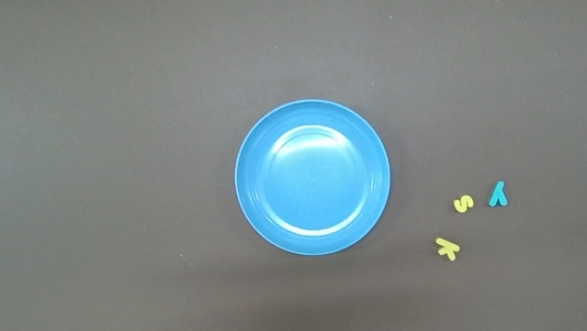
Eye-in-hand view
How wide does the blue plate at [313, 168] measure?
19.7 centimetres
How much distance separates the camera from the blue plate at [313, 168]?
55.8 centimetres
